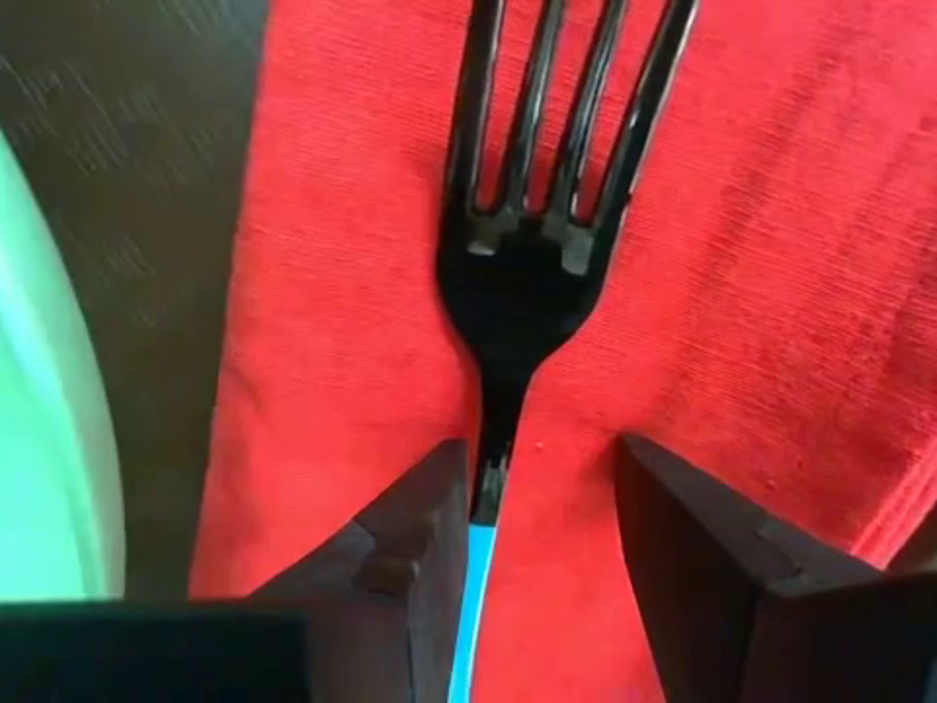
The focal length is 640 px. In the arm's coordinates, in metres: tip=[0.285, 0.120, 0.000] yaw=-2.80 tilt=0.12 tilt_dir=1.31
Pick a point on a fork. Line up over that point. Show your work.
Fork: pixel (522, 262)
Going straight down, the gripper lands at: (541, 461)
Gap right in the image ≈ -0.005 m
Gap up in the image ≈ 0.037 m
Image right, in the arm's axes = (cos(yaw), sin(yaw)) = (cos(-2.80), sin(-2.80)) = (-0.942, -0.335)
Image up, in the arm's axes = (-sin(yaw), cos(yaw)) = (0.335, -0.942)
Move = gap right × image right + gap up × image up = -0.005 × (-0.942, -0.335) + 0.037 × (0.335, -0.942) = (0.017, -0.033) m
New position = tip + move = (0.285, 0.120) + (0.017, -0.033) = (0.302, 0.087) m
Length of the move = √(0.017² + (-0.033)²) = 0.037 m
Lined up already (within 0.02 m)? 0.037 ≥ 0.02, so no
